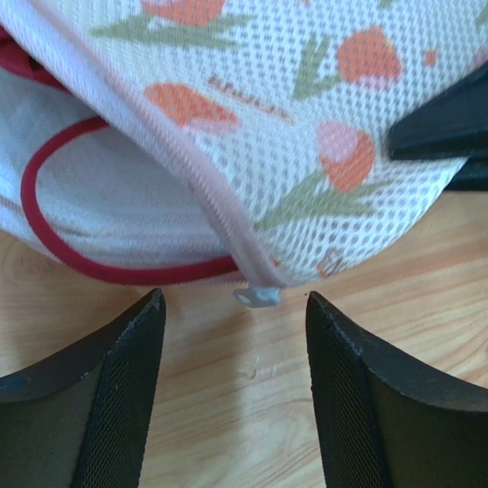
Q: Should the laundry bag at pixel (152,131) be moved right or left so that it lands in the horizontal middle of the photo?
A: Right
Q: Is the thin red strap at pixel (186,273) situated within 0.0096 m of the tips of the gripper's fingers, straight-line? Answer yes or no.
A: No
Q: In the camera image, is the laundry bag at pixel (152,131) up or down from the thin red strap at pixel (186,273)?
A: Up
